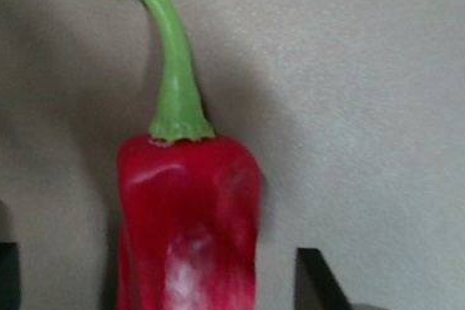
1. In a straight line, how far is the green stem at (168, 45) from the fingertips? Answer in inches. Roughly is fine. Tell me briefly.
Around 3 in to the green stem at (168, 45).
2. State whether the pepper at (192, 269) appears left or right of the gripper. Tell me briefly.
Right, judging by the image.
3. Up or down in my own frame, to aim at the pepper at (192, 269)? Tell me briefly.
Up, in its own frame.
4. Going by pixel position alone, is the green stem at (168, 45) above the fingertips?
Yes.
